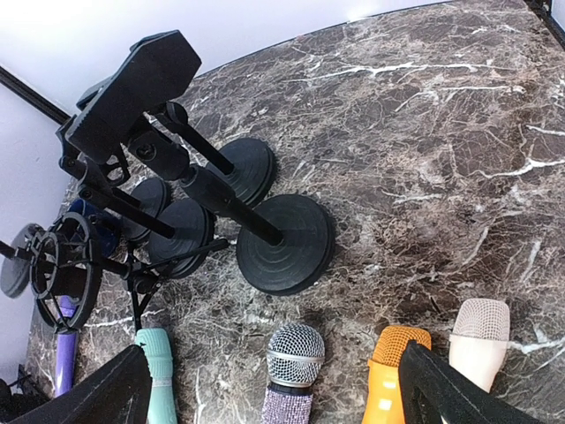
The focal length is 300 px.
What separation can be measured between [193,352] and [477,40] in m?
0.541

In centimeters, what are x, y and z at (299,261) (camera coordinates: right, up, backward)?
(2.4, -4.6, -28.6)

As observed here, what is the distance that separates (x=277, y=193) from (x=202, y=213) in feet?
0.329

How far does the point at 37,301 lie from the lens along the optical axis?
7.62 inches

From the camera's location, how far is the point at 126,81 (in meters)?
0.130

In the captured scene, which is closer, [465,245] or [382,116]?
[465,245]

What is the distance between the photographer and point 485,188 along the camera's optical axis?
23.8 cm

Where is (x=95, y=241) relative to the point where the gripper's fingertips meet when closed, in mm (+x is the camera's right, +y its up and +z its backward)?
(-127, 31, -96)

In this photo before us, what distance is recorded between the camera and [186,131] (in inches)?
12.03

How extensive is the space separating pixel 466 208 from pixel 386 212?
0.080m

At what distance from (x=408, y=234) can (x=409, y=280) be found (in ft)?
0.142

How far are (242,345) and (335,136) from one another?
0.846 feet

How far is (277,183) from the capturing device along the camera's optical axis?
359 mm

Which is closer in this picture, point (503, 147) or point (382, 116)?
point (503, 147)

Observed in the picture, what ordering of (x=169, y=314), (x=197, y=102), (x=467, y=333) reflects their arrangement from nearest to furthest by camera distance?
(x=467, y=333), (x=169, y=314), (x=197, y=102)

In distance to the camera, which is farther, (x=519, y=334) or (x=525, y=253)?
(x=525, y=253)

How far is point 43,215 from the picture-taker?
0.693 meters

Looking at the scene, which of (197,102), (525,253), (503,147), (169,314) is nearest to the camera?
(525,253)

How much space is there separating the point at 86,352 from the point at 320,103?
54.2 cm

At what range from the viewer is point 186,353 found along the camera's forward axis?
0.321 meters

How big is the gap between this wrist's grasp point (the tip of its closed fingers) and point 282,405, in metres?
0.154

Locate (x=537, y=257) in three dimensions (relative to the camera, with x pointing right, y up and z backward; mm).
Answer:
(228, -39, -191)

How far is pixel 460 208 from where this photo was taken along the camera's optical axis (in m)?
0.245

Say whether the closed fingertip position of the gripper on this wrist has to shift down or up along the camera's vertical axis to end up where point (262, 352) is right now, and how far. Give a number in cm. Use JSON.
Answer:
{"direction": "down", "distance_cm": 8.8}

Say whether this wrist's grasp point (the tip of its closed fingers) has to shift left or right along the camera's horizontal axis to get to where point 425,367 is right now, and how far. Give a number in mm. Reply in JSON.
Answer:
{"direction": "right", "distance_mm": 46}

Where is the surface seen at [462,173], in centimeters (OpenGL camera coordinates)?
(18.4, 3.8, -25.6)

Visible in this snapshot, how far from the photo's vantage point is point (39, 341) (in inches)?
20.30
